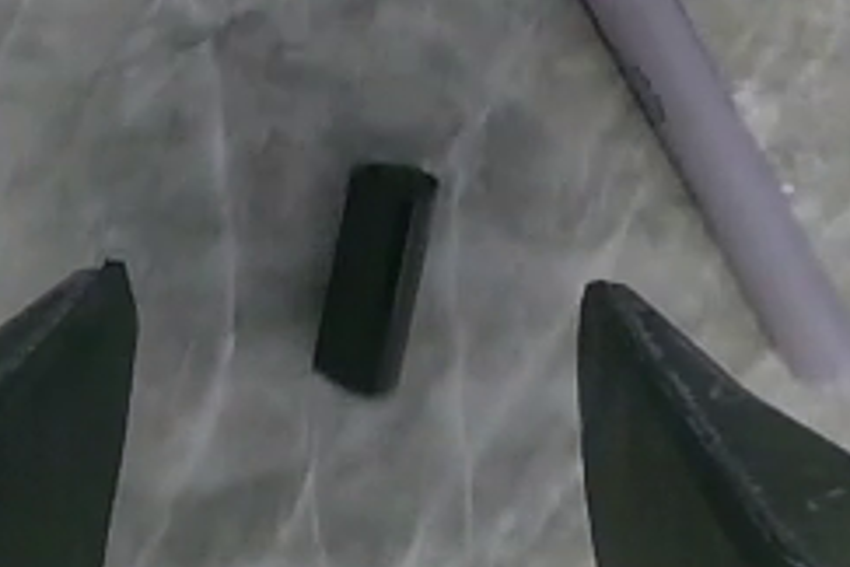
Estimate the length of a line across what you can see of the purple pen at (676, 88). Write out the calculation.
Physical size ≈ 1.1 cm
Edges: (643, 107), (716, 66)
Apparent size = √((716 − 643)² + (107 − 66)²) = 84 px
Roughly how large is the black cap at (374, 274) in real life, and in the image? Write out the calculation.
Physical size ≈ 3.3 cm
Edges: (350, 395), (396, 165)
Apparent size = √((396 − 350)² + (395 − 165)²) = 235 px
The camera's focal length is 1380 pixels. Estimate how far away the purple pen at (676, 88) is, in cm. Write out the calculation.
Depth = focal length × physical size ÷ apparent size = 1380 × 1.1 ÷ 84 = 18.1 cm
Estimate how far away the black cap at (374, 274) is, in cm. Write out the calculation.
Depth = focal length × physical size ÷ apparent size = 1380 × 3.3 ÷ 235 = 19.4 cm
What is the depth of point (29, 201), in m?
0.175
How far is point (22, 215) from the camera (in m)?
0.176
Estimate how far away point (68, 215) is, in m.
0.178
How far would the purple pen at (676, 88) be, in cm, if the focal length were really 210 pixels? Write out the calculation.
Depth = focal length × physical size ÷ apparent size = 210 × 1.1 ÷ 84 = 2.8 cm
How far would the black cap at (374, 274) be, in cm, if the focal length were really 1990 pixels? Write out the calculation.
Depth = focal length × physical size ÷ apparent size = 1990 × 3.3 ÷ 235 = 27.9 cm
